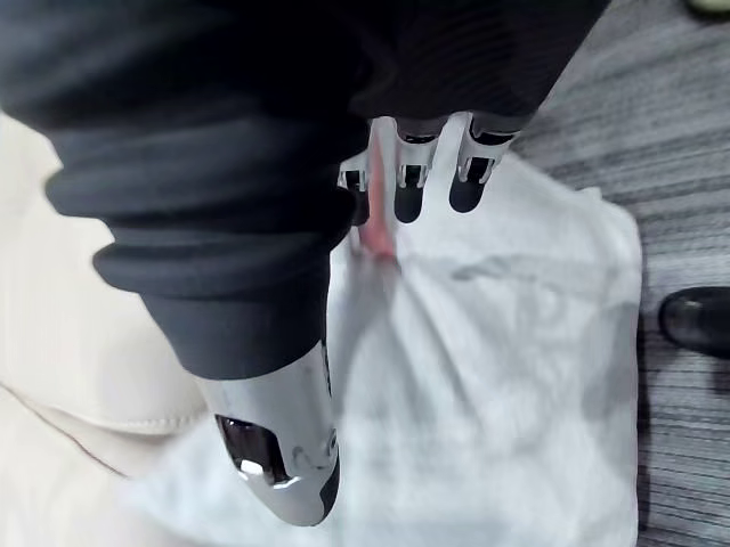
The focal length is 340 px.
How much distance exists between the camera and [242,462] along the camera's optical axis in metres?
0.070

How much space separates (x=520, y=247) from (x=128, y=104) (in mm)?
327

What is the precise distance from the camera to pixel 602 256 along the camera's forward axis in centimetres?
33.7

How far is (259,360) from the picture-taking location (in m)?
0.062

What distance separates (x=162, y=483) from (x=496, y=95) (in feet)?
0.835

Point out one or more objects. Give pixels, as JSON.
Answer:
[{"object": "white cushion", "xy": [513, 375]}]

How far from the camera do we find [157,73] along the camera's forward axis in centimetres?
3.7

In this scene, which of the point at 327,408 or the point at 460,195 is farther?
the point at 460,195

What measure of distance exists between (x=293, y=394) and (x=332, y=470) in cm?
2.7

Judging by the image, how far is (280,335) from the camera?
61 mm

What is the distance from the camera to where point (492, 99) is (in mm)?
74

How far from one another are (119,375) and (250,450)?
0.179 meters

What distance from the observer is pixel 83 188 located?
48mm

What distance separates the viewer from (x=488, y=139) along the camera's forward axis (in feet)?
0.435

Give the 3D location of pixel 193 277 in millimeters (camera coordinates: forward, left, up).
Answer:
(53, 25, 1)

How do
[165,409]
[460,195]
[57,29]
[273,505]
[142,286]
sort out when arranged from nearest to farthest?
[57,29], [142,286], [273,505], [460,195], [165,409]

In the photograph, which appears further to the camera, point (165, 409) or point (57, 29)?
point (165, 409)

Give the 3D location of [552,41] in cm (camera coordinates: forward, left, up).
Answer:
(6.0, -3.5, 4.3)
